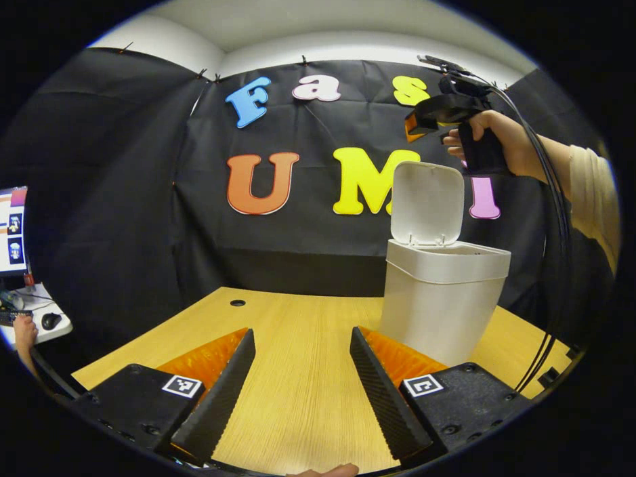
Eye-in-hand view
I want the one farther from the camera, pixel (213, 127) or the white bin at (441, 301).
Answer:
pixel (213, 127)
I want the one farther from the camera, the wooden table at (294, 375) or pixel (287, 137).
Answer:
pixel (287, 137)
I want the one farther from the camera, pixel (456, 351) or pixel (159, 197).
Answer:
pixel (159, 197)
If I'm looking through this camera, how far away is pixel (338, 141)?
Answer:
around 29.6 inches
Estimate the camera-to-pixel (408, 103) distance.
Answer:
around 28.3 inches
